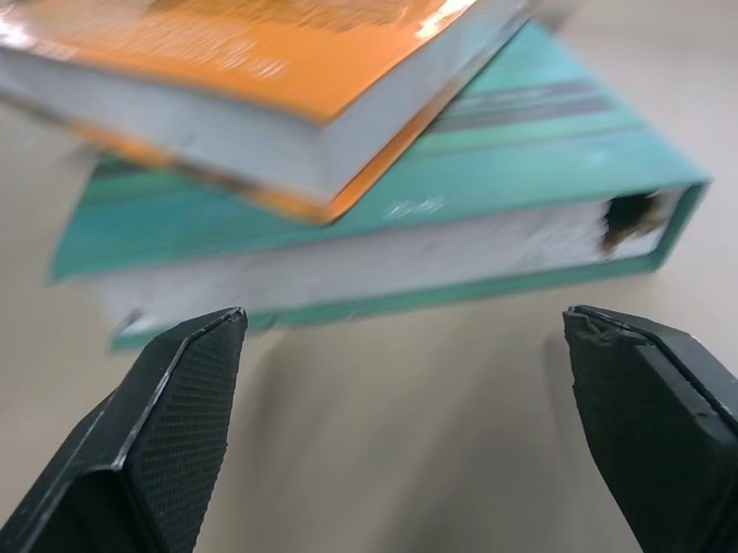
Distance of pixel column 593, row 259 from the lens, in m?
0.134 meters
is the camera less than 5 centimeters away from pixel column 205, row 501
no
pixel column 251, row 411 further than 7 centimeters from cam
yes
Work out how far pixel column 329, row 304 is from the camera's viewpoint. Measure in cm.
13.4 centimeters
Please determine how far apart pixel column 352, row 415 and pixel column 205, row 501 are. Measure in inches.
1.6 inches
